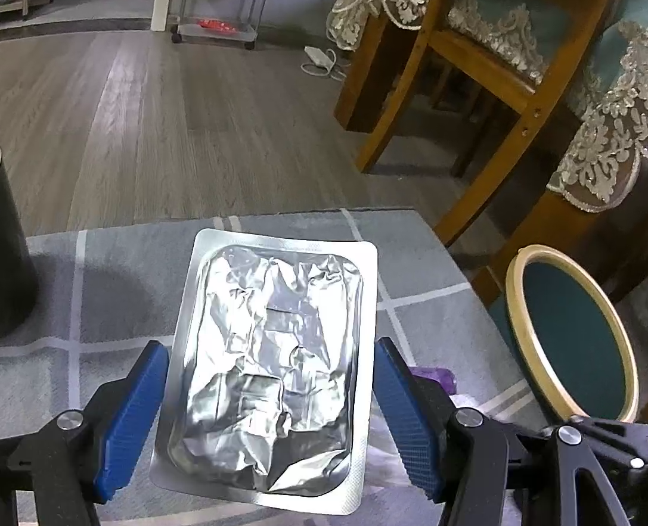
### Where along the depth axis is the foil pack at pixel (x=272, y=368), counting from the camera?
Approximately 10.7cm.

